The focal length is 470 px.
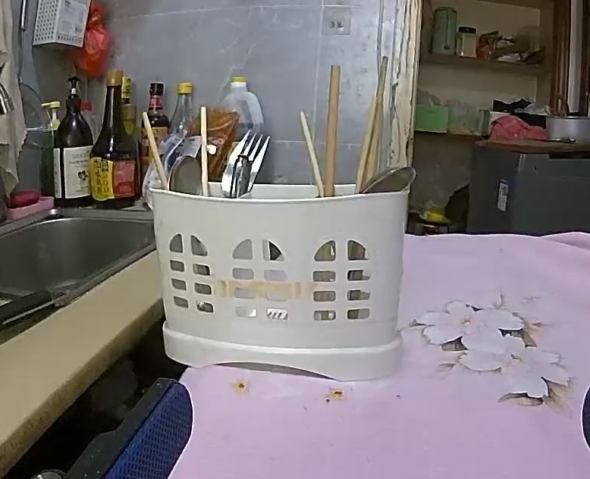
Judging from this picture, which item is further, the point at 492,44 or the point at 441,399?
the point at 492,44

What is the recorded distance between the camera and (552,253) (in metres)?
0.560

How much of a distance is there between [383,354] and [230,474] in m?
0.143

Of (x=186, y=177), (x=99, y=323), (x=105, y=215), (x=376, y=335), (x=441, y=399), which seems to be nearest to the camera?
(x=441, y=399)

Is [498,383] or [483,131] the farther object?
[483,131]

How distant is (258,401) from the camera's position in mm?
288

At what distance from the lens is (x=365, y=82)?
36.54 inches

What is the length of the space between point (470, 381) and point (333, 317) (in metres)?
0.106

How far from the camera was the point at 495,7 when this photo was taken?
1.992 meters

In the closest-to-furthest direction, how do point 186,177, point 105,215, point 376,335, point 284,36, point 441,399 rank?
point 441,399, point 376,335, point 186,177, point 105,215, point 284,36

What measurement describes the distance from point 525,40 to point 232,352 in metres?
2.292

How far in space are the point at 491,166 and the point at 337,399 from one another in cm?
139.5

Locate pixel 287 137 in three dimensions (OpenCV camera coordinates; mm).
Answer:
(-21, -217, 984)

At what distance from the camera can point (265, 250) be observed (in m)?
0.302

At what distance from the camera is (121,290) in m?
0.460

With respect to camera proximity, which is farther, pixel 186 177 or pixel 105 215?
pixel 105 215

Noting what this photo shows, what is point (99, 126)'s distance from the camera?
99.2cm

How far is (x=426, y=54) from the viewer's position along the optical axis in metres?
2.072

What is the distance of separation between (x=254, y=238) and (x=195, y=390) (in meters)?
0.110

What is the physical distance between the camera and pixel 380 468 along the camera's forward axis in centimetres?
22.3

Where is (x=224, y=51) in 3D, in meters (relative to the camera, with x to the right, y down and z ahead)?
(-0.167, -0.410, 0.964)

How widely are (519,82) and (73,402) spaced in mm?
2331

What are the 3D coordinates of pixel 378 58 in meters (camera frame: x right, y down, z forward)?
(0.164, -0.379, 0.911)
